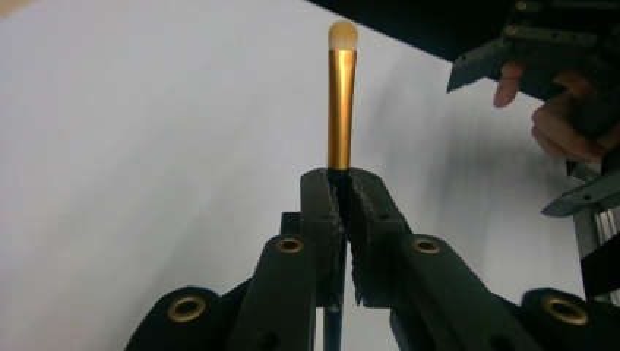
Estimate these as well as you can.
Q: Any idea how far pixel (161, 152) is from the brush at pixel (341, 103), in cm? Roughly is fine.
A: approx 18 cm
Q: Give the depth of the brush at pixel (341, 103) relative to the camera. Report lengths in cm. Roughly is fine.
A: Maybe 9 cm.
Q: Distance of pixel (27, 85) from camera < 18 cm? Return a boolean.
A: false
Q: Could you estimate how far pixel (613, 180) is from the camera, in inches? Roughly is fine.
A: Approximately 6 in.
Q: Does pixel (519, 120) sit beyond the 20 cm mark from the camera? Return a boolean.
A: true
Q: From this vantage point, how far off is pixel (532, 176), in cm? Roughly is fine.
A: Estimated at 29 cm.
